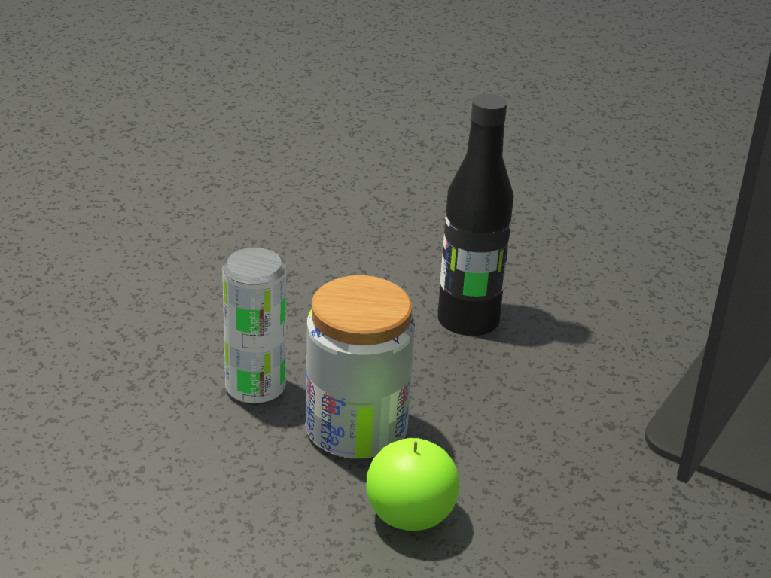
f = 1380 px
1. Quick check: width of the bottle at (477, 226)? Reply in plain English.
A gripper closing on the bottle at (477, 226) needs an opening of about 58 millimeters.
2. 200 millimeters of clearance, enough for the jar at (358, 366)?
yes
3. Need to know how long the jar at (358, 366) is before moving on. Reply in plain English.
Based on the photo, the length of the jar at (358, 366) is estimated at 152 millimeters.
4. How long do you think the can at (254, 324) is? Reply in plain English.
At its longest, the can at (254, 324) measures roughly 139 millimeters.
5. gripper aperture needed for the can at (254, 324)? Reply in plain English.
The can at (254, 324) is roughly 52 millimeters across.
